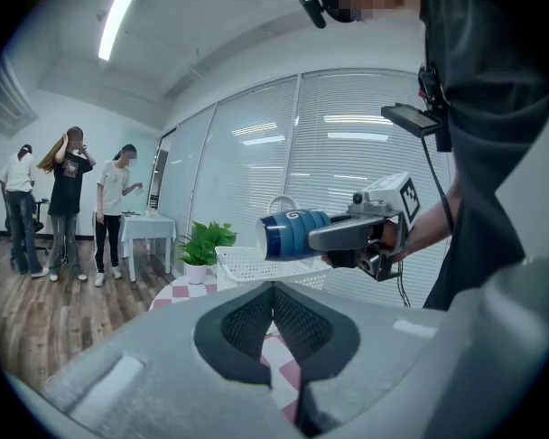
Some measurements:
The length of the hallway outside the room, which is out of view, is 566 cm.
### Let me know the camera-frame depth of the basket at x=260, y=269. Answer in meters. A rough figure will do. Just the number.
0.57

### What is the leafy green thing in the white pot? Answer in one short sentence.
It is a potted plant.

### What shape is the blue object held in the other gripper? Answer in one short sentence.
It is roughly cylindrical.

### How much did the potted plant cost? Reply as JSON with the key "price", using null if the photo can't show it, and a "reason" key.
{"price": null, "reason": "The photo doesn't show what the plant cost."}

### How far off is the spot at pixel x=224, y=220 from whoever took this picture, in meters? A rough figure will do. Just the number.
1.17

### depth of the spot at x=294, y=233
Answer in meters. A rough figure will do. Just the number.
0.16

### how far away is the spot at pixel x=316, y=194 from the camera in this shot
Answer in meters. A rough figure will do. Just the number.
0.84

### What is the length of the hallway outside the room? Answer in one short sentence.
The hallway is 566 cm long.

